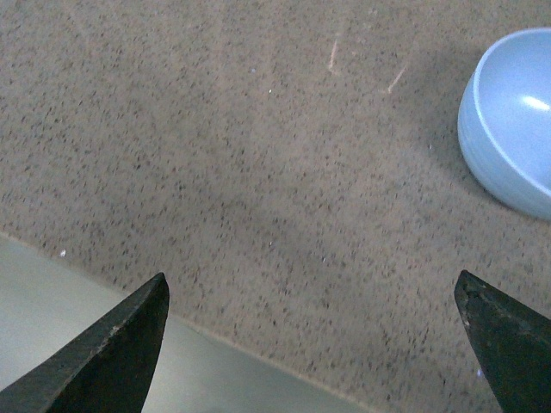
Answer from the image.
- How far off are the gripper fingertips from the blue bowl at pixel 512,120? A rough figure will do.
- I estimate 26 centimetres.
